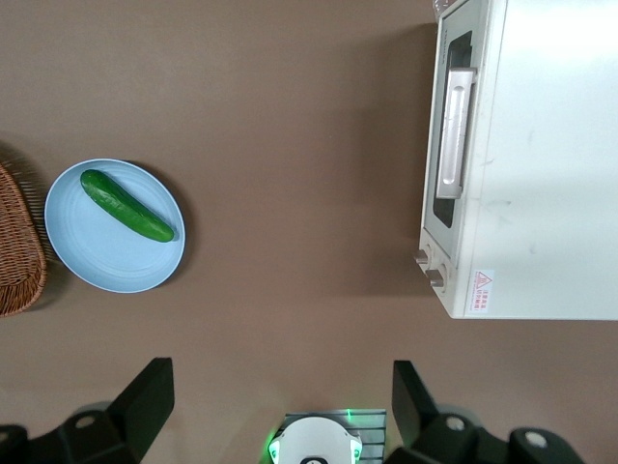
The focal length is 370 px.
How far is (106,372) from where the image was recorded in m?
0.713

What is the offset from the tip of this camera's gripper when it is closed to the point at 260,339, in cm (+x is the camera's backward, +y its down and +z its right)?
(-53.3, 14.5, -8.9)

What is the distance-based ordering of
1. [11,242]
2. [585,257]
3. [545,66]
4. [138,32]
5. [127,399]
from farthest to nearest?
1. [11,242]
2. [138,32]
3. [585,257]
4. [545,66]
5. [127,399]

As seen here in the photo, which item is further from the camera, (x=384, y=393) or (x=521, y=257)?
(x=384, y=393)

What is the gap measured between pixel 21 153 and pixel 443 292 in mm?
665

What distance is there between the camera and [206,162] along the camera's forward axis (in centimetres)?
58.8

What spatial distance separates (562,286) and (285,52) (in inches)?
18.62

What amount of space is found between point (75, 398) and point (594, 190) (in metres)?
0.920

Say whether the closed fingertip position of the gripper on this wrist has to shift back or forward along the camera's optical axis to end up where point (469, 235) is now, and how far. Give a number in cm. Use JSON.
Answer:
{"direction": "forward", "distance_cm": 24.9}

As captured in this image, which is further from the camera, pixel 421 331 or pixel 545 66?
pixel 421 331

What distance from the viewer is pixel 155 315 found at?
0.673m

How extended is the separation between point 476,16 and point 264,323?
0.552 metres

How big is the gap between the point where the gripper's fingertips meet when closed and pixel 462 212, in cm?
30.8

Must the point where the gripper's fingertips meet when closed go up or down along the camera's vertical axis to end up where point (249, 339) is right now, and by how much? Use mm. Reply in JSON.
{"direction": "down", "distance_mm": 145}

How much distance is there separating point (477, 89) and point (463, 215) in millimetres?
128

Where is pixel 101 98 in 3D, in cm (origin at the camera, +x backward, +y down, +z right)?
(-55.8, -20.3, -32.0)

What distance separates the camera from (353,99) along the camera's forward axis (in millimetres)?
557

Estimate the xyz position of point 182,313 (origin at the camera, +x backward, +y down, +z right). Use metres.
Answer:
(-0.672, 0.147, -0.238)

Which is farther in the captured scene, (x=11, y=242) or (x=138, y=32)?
(x=11, y=242)

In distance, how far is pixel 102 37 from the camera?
53.3cm

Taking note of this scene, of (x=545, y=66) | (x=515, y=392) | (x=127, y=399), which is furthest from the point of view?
(x=515, y=392)

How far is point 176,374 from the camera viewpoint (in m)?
0.713

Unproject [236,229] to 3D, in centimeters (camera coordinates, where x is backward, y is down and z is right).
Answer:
(-62.2, -0.5, -12.9)

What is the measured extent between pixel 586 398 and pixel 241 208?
29.91 inches

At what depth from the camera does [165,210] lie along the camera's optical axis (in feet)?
1.979

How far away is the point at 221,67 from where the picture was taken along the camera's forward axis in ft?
1.785

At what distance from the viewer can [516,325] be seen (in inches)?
26.64
